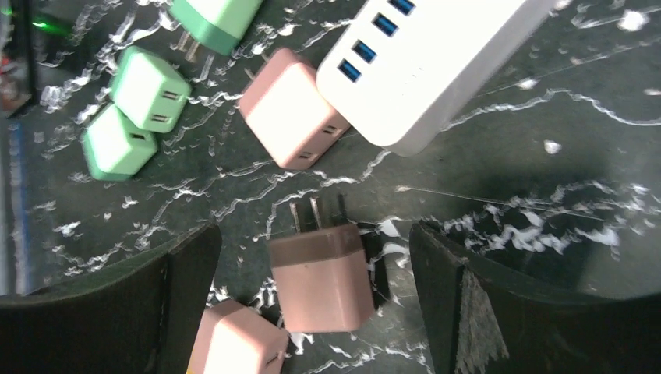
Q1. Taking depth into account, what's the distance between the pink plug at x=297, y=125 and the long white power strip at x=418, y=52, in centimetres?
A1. 6.1 centimeters

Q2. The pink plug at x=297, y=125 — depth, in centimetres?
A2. 15.6 centimeters

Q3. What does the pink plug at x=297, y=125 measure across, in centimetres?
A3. 5.0 centimeters

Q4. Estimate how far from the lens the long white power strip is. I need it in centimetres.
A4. 12.3 centimeters

